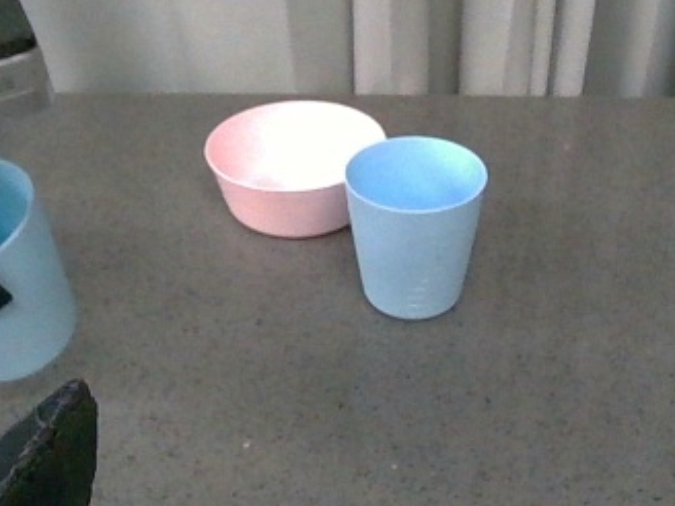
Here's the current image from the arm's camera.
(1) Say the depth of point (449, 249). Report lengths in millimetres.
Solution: 433 mm
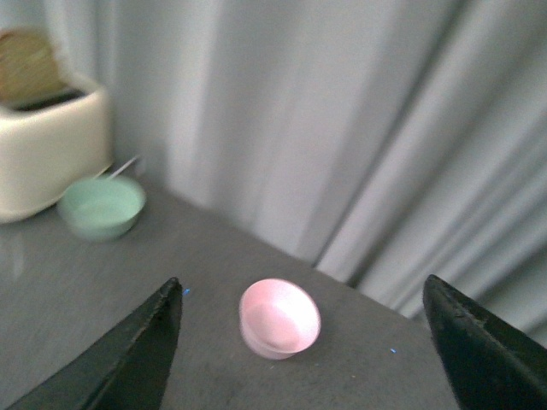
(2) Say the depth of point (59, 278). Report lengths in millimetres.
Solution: 464 mm
